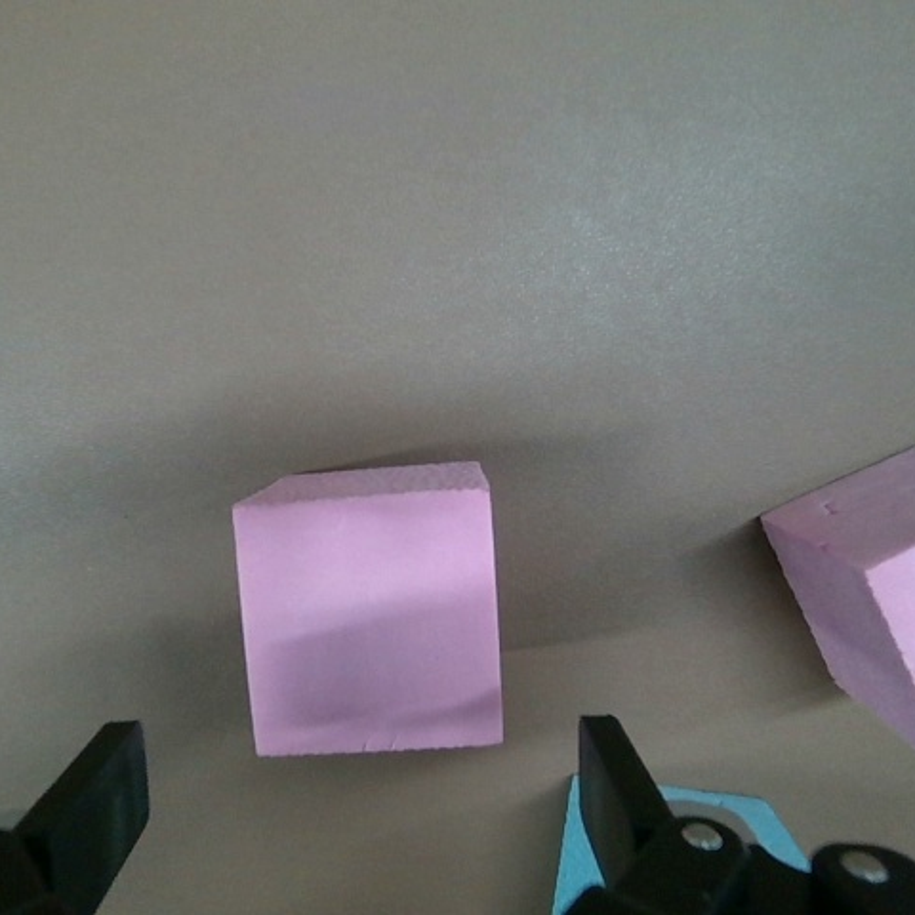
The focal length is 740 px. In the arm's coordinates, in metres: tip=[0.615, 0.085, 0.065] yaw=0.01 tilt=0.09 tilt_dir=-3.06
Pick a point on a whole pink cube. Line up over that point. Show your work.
Whole pink cube: pixel (372, 610)
Going straight down, the gripper lands at: (369, 711)
Error right in the image: about 0.001 m
Error up in the image: about 0.025 m
Image right, in the arm's axes = (cos(yaw), sin(yaw)) = (cos(0.01), sin(0.01)) = (1.000, 0.010)
Image up, in the arm's axes = (-sin(yaw), cos(yaw)) = (-0.010, 1.000)
Move = error right * image right + error up * image up = 0.001 * (1.000, 0.010) + 0.025 * (-0.010, 1.000) = (0.001, 0.025) m
Goal = tip + move = (0.615, 0.085) + (0.001, 0.025) = (0.616, 0.110) m
Distance to move = sqrt(0.001^2 + 0.025^2) = 0.025 m
Lined up already (within 0.02 m)? 0.025 >= 0.02, so no
